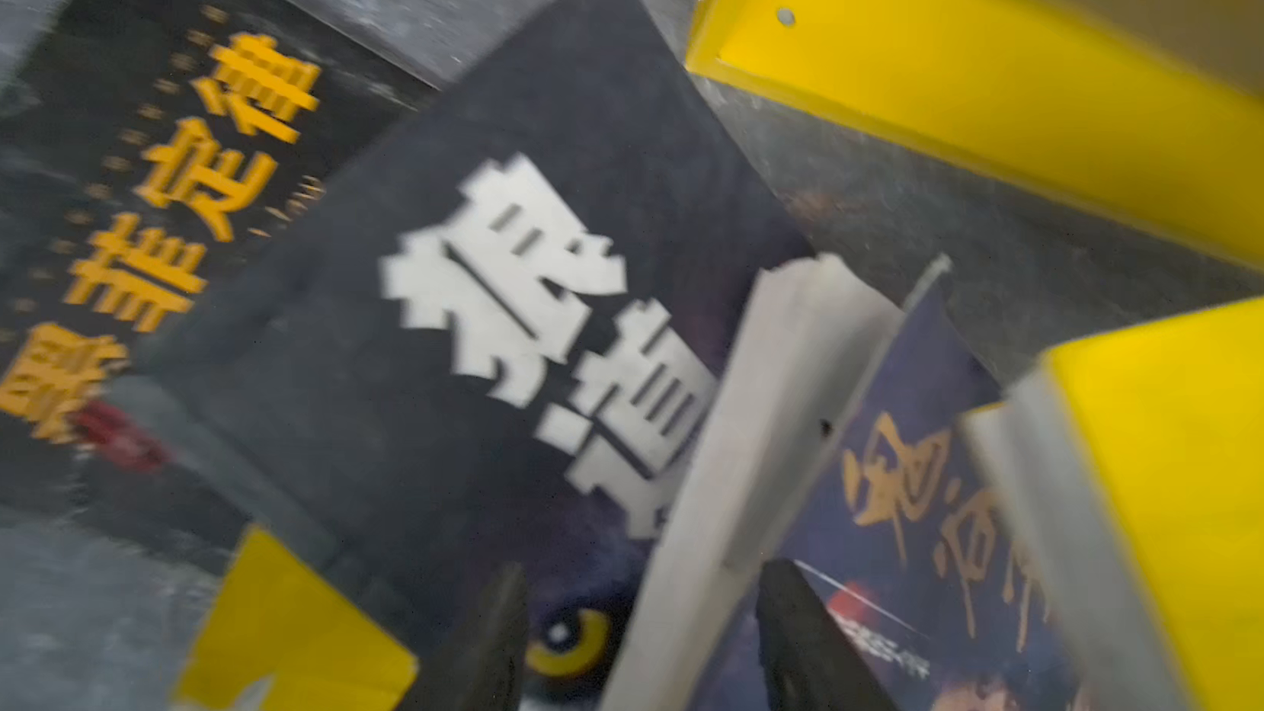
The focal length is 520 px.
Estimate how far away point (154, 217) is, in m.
0.15
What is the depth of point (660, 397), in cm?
14.1
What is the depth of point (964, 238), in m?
0.26
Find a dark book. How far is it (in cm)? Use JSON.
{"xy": [439, 387], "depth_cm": 12.2}
